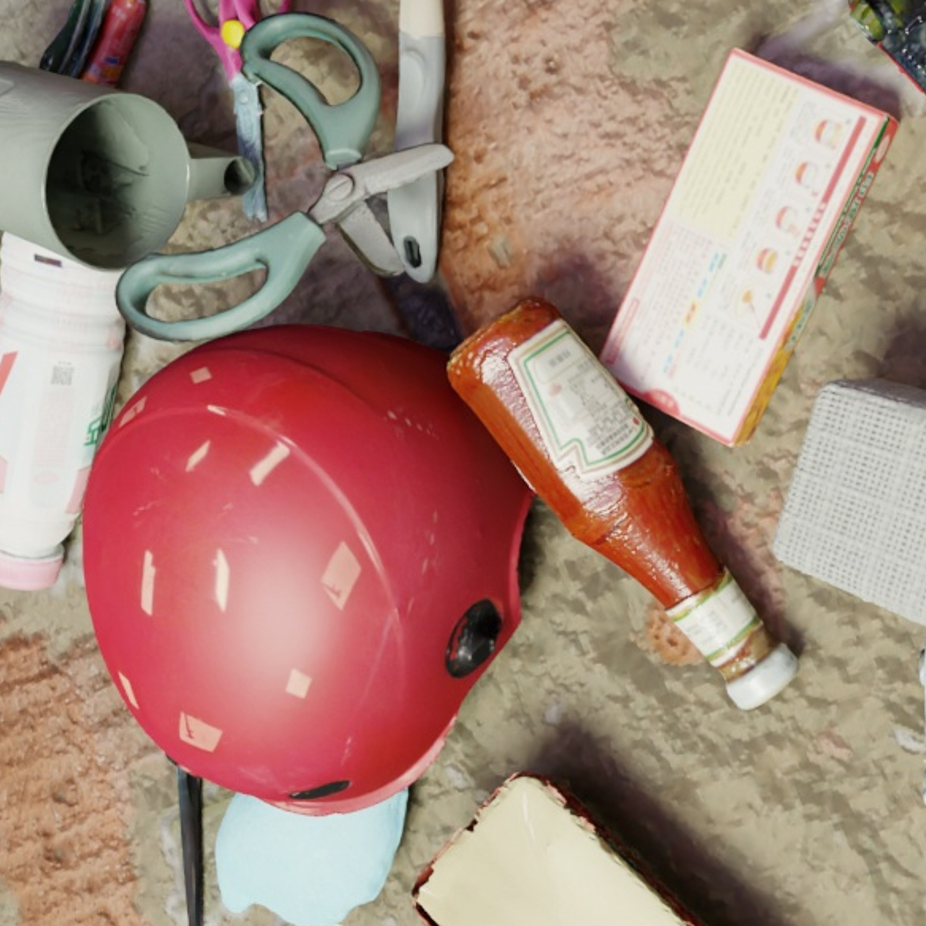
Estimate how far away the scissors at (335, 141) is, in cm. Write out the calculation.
Opposite edges: (332, 19), (165, 341)
Physical span across the view ≈ 16.8 cm
Span in the image = √((332 - 165)² + (341 - 19)²) = 363 px
Focal length ≈ 1460 px
Depth = focal length · physical span / span in the image = 1460 · 16.8 / 363 = 67.6 cm
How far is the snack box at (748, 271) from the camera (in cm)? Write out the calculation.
Opposite edges: (818, 83), (672, 418)
Physical span across the view ≈ 16.1 cm
Span in the image = √((818 - 672)² + (418 - 83)²) = 365 px
Depth = focal length · physical span / span in the image = 1460 · 16.1 / 365 = 64.4 cm
